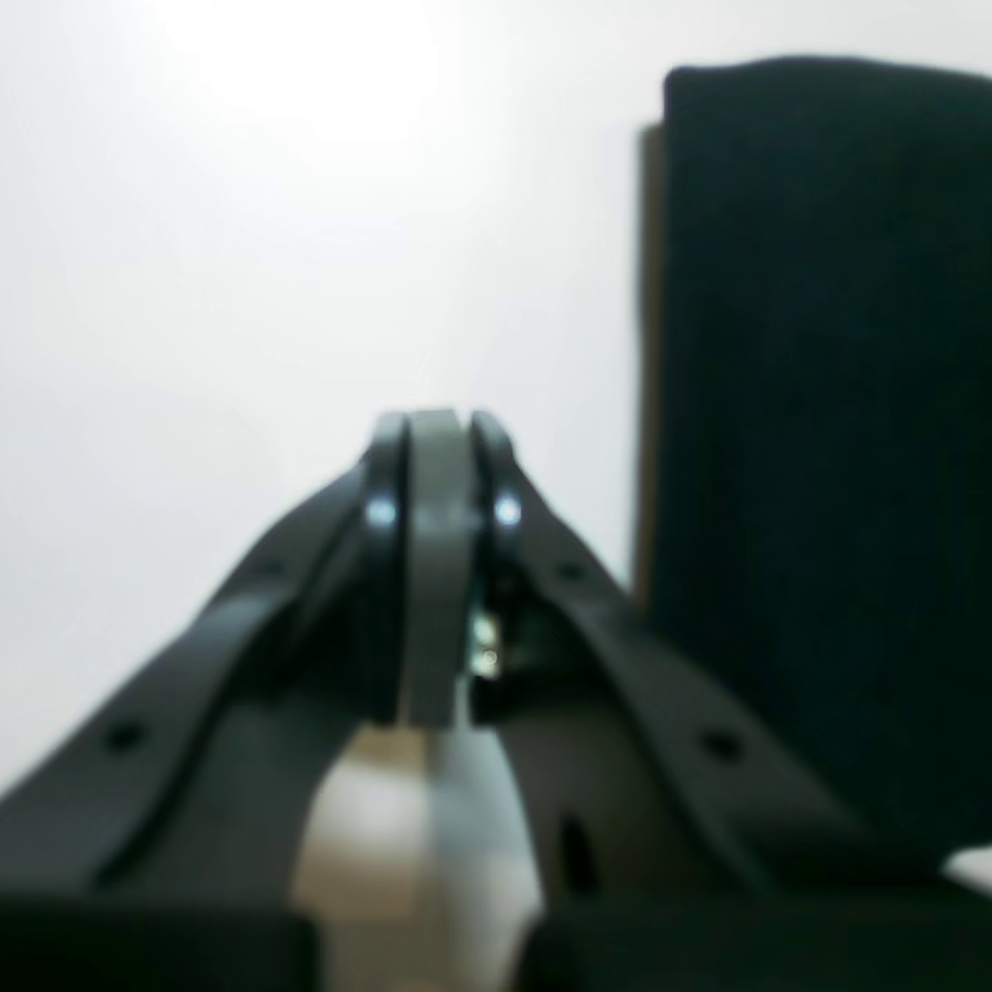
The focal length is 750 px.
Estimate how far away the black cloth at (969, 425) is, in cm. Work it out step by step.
True size ≈ 16.2 cm
Edge pixels: (969, 75), (969, 845)
Apparent size = 845 − 75 = 770 px
Depth = focal length × true size / apparent size = 750 × 16.2 / 770 = 15.8 cm
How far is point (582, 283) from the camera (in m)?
0.133
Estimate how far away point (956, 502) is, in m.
0.152
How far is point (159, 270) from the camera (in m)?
0.123
